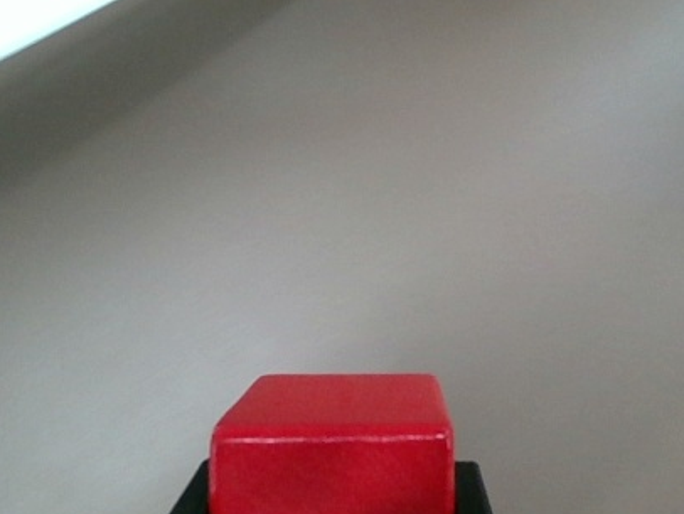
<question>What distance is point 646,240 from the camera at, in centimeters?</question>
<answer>Roughly 42.9 centimeters.</answer>
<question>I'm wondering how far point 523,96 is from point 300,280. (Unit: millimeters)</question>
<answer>It's about 198 millimeters.</answer>
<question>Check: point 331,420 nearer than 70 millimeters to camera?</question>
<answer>Nope.</answer>
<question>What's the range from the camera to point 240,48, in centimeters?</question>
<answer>42.1 centimeters from the camera.</answer>
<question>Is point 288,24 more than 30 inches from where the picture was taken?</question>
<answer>Nope.</answer>
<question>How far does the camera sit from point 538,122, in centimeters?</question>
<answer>Point 538,122 sits about 43.7 centimeters away.</answer>
